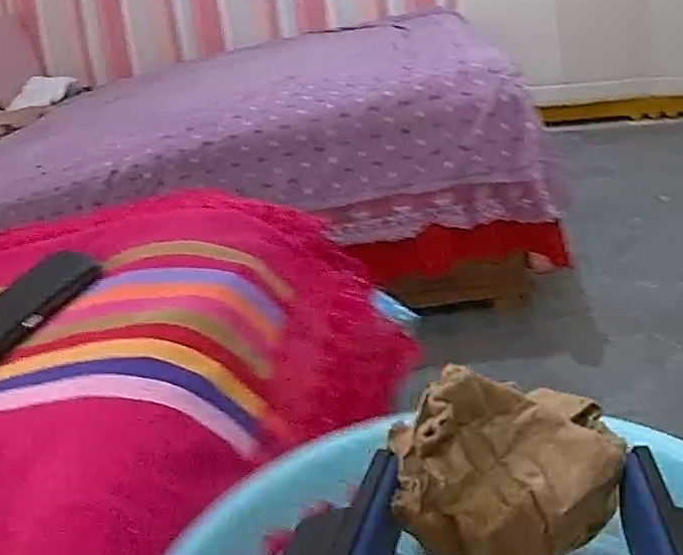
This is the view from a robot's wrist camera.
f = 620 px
Is the crumpled brown paper wad near (506, 485) or is the surface at (476, 348) the farther one from the camera? Return JSON.

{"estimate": "surface at (476, 348)"}

Is the basket near (227, 545) nearer the camera than the surface at (514, 104) is? Return JSON.

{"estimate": true}

Depth estimate for the surface at (181, 430), please. (in cm) Return JSON.

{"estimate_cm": 32.0}

From where the camera is, is the surface at (456, 542) the more distant one compared to the surface at (253, 300)? Return JSON.

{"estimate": false}

Which is farther out, the surface at (629, 287) or the surface at (445, 135)? Return JSON.

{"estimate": "surface at (629, 287)"}

